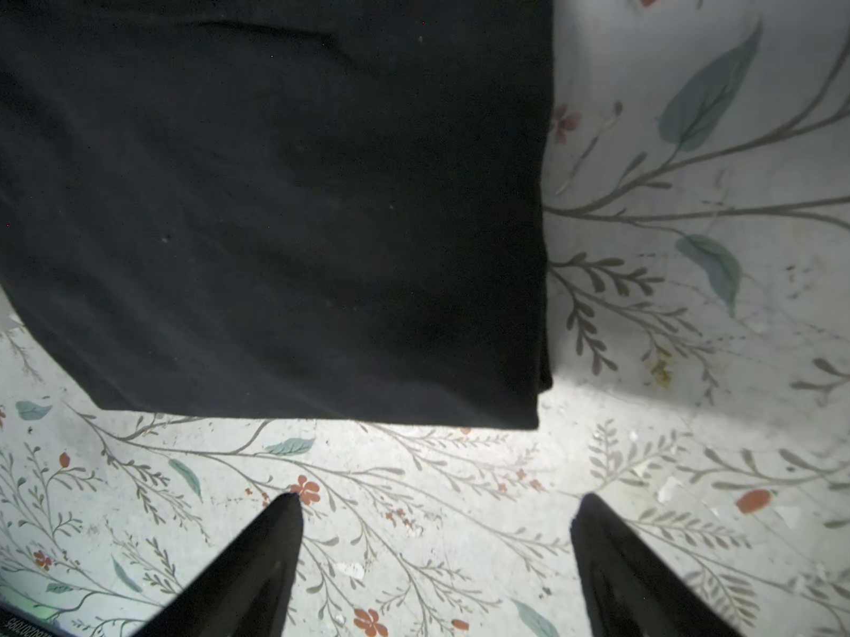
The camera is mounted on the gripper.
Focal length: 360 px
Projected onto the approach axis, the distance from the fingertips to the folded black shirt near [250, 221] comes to 5.4 centimeters.
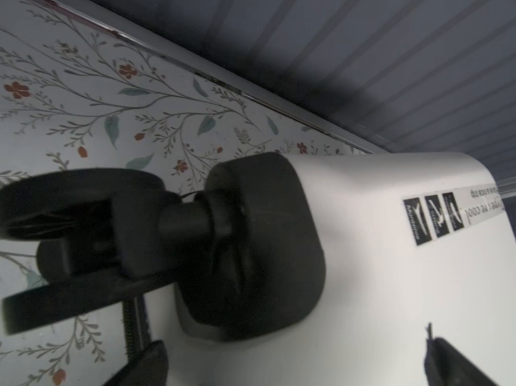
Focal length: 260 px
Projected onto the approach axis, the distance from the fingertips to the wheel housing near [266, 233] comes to 2.8 centimeters.
